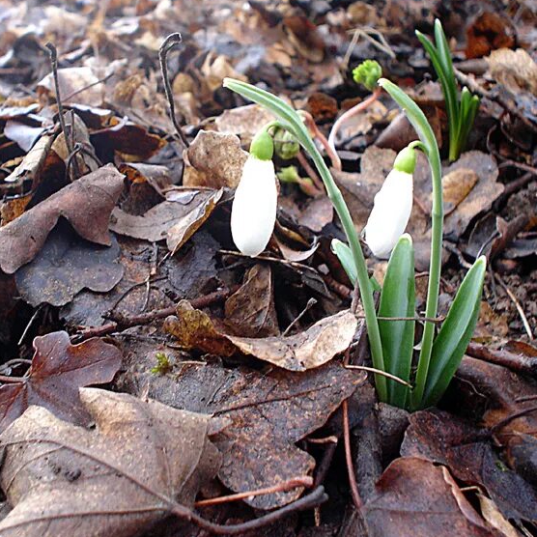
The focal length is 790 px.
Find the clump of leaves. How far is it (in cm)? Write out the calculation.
Location: (449, 91)
Edge pixels: (436, 20), (465, 147)
Size in the image = √((465 - 436)² + (147 - 20)²) = 130 px
Physical size ≈ 6.8 cm
Distance from the camera = focal length × physical size / size in the image = 790 × 6.8 / 130 = 41.3 cm
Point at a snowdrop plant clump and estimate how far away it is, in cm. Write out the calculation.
Location: (381, 240)
Edge pixels: (230, 78), (450, 380)
Size in the image = √((450 - 230)² + (380 - 78)²) = 374 px
Physical size ≈ 12.3 cm
Distance from the camera = focal length × physical size / size in the image = 790 × 12.3 / 374 = 26.0 cm
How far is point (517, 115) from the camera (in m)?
0.425
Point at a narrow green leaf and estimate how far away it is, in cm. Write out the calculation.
Location: (398, 309)
Edge pixels: (396, 406), (404, 234)
Size in the image = √((404 - 396)² + (406 - 234)²) = 172 px
Physical size ≈ 5.8 cm
Distance from the camera = focal length × physical size / size in the image = 790 × 5.8 / 172 = 26.6 cm
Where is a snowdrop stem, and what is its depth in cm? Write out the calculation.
Location: (434, 238)
Edge pixels: (402, 90), (419, 406)
Size in the image = √((419 - 402)² + (406 - 90)²) = 316 px
Physical size ≈ 10.1 cm
Distance from the camera = focal length × physical size / size in the image = 790 × 10.1 / 316 = 25.2 cm
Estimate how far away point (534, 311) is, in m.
0.345
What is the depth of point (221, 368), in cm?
26.9
